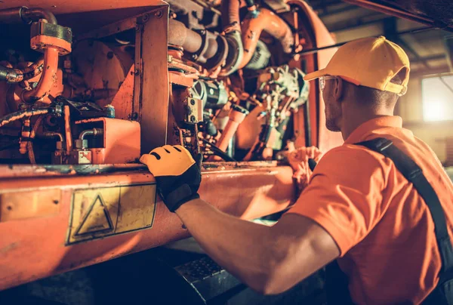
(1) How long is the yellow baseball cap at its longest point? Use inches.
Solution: Around 9.8 in.
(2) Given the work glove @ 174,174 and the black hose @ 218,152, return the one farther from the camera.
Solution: The black hose.
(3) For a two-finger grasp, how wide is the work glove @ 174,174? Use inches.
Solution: Around 4.6 in.
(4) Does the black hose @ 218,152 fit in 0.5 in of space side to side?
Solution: No.
